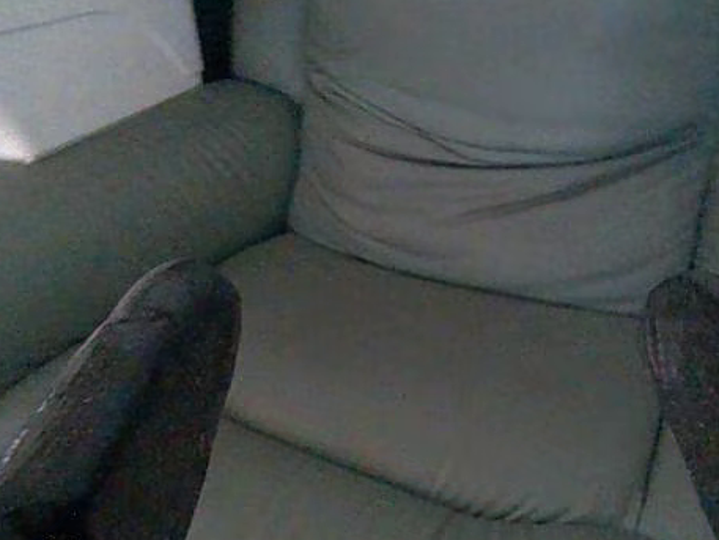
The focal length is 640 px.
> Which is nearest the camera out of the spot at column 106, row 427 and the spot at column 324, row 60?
The spot at column 106, row 427.
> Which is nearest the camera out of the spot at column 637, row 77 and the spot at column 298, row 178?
The spot at column 637, row 77.
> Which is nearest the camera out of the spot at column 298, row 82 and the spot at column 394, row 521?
The spot at column 394, row 521.
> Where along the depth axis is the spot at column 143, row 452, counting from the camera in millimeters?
66 millimetres.
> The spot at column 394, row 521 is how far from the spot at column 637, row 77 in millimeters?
443 millimetres.
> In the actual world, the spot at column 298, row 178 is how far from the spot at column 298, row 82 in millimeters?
125 millimetres.
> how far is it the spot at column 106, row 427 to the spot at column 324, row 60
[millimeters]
698 millimetres.
